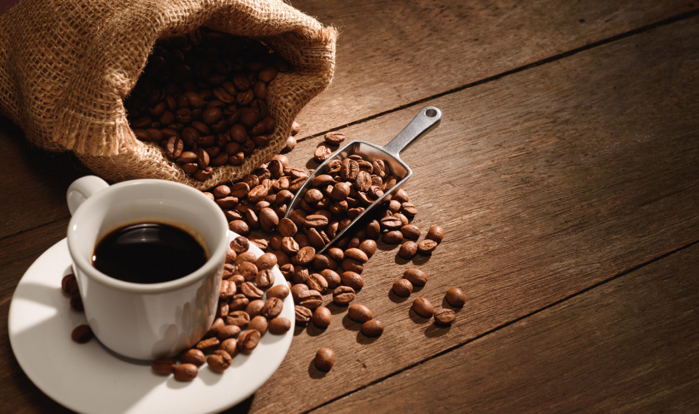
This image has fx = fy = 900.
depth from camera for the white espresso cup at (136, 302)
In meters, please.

The white espresso cup at (136, 302) has a depth from the camera of 0.329 meters.

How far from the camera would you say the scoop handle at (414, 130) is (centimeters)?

Relative to the camera, the scoop handle at (414, 130) sits at a depth of 47.6 centimeters.

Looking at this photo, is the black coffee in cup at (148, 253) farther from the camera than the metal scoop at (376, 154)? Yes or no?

No

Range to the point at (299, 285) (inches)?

From the lens, the point at (299, 285) is about 16.2 inches away.

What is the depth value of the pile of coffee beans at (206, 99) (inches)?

The pile of coffee beans at (206, 99) sits 17.8 inches from the camera.

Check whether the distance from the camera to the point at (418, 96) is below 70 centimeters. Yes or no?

Yes

